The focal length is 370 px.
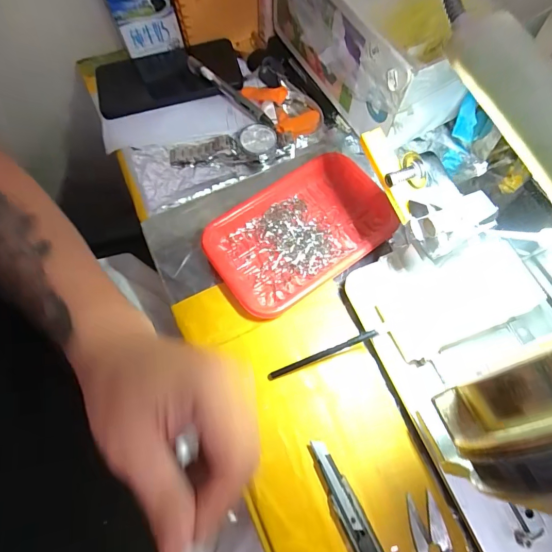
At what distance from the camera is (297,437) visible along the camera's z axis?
0.923ft

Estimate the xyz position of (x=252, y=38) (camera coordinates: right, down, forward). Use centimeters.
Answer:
(-3.2, -32.2, 49.5)

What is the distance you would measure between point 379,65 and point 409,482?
32.7 centimetres

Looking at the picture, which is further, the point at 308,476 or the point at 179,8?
the point at 179,8

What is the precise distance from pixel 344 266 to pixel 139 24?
0.392 m

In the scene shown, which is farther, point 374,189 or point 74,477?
point 374,189

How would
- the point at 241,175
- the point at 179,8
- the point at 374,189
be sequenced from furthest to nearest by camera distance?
the point at 179,8, the point at 241,175, the point at 374,189

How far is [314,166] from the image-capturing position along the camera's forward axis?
1.203ft

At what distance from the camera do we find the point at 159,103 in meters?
0.446

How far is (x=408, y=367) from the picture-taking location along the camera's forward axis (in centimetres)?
28.6

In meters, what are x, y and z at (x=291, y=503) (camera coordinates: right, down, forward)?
(0.012, 0.159, 0.264)

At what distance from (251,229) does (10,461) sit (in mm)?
244

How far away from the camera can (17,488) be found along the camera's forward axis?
0.254 meters

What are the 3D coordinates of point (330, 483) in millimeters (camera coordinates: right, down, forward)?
(39, 146, 264)

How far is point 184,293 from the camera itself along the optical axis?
13.17 inches

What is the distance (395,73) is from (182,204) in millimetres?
232

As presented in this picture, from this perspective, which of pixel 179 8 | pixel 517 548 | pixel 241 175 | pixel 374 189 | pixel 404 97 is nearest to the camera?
pixel 517 548

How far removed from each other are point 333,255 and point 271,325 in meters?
0.086

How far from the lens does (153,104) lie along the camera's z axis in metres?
0.450

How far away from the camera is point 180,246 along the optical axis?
35.3 centimetres

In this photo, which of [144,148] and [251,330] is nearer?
[251,330]

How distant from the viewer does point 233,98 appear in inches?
16.48

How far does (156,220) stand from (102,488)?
22.9 centimetres
